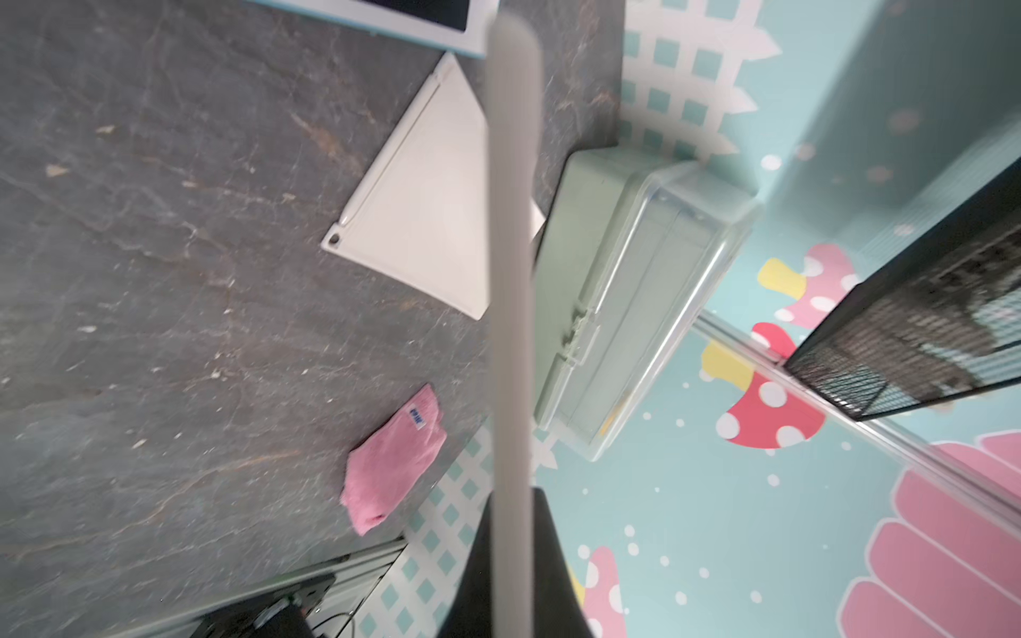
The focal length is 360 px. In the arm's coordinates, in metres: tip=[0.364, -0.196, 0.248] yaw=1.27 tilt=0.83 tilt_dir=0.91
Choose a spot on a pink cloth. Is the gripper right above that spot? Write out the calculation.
Pink cloth: at (392, 458)
Where the gripper would land: (237, 210)
Error right in the picture: about 0.023 m
Error up in the picture: about -0.314 m
Picture right, in the arm's axes = (cos(yaw), sin(yaw)) = (cos(1.27), sin(1.27)) = (0.296, 0.955)
Picture up, in the arm's axes = (-sin(yaw), cos(yaw)) = (-0.955, 0.296)
Move = error right * picture right + error up * picture up = 0.023 * (0.296, 0.955) + (-0.314) * (-0.955, 0.296) = (0.307, -0.071) m
Goal = tip + move = (0.364, -0.196) + (0.307, -0.071) = (0.671, -0.267) m
Distance to move = sqrt(0.307^2 + (-0.071)^2) = 0.315 m
Lined up (within 0.02 m)? 0.315 >= 0.02, so no
